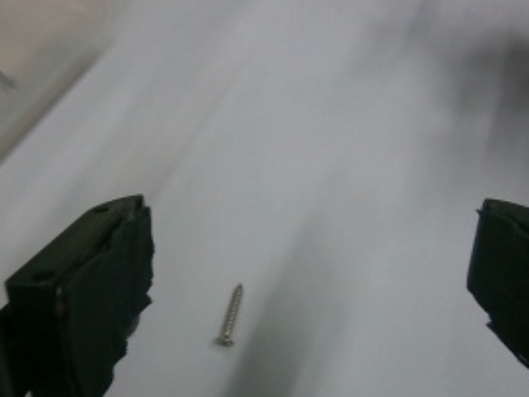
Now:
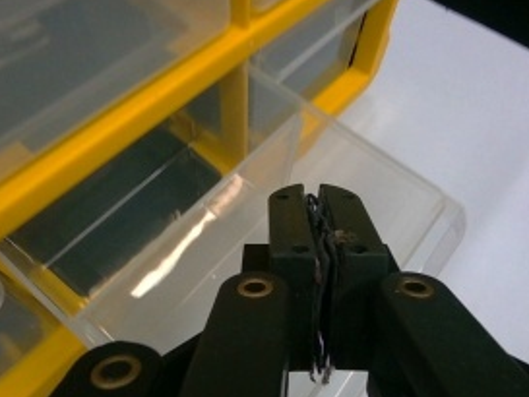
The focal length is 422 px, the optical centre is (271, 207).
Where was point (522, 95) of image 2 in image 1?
out of view
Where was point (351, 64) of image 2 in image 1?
out of view
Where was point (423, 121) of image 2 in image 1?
out of view
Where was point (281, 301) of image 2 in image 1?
on the gripper
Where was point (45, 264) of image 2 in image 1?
out of view
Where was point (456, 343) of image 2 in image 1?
on the gripper
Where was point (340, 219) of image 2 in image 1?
on the gripper
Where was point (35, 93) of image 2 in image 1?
out of view
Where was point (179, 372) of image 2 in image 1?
on the gripper
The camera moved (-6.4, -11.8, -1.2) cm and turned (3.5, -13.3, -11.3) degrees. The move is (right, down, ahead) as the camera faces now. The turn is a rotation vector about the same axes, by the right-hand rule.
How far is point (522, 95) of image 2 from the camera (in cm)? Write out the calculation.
Same point in image 1: out of view, so can't triangulate
Depth ≈ 33.1 cm
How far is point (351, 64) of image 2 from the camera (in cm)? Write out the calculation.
Same point in image 1: out of view, so can't triangulate
Depth ≈ 30.1 cm
